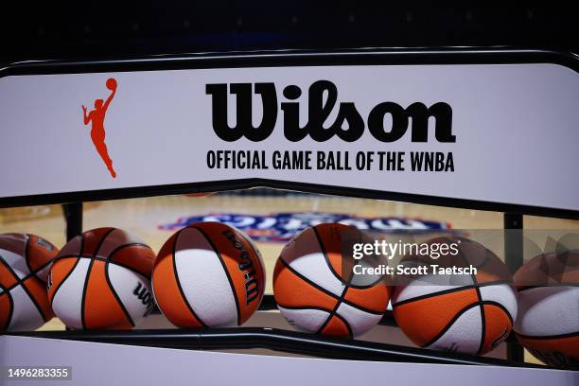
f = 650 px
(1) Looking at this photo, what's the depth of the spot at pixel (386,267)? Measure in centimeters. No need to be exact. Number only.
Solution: 131
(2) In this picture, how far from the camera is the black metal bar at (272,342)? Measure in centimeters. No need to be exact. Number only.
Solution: 125
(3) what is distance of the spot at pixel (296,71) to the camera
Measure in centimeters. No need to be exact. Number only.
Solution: 125
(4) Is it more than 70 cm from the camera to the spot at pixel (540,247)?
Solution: Yes.
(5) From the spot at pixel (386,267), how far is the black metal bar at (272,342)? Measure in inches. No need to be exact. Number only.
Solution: 11
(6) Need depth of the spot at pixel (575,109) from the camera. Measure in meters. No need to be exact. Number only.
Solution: 1.18
